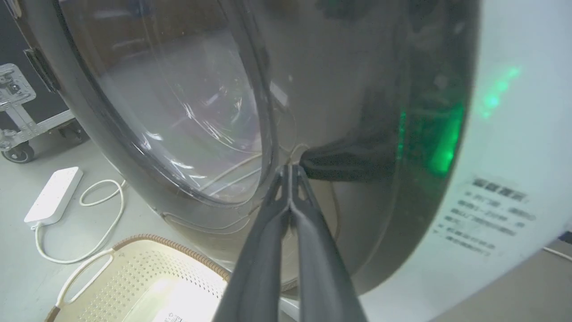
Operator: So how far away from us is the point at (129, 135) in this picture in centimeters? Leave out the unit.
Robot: 32.0
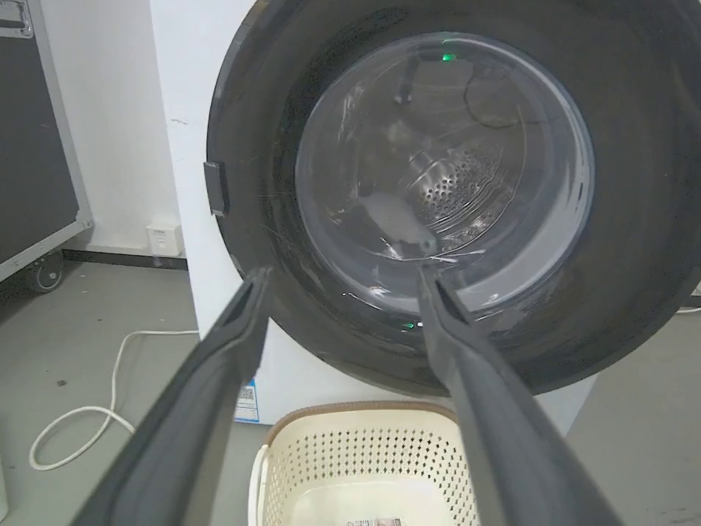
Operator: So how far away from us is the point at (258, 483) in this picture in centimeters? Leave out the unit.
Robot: 41.5
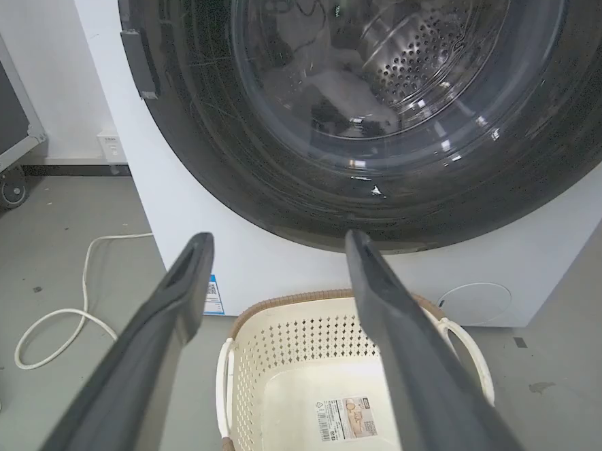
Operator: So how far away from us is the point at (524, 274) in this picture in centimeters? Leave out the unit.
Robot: 49.8
